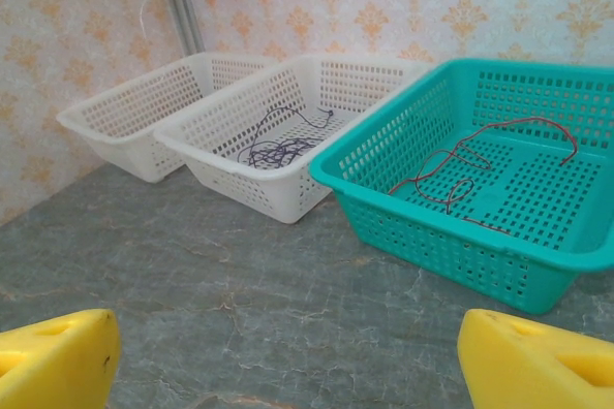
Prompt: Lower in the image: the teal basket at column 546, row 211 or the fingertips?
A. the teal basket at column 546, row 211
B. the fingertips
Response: B

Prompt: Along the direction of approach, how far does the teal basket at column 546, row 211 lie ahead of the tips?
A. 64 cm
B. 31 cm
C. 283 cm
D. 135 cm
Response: B

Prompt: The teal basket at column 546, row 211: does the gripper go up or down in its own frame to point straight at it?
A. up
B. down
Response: B

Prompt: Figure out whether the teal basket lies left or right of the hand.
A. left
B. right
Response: B

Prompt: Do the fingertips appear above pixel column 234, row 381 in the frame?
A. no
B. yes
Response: B

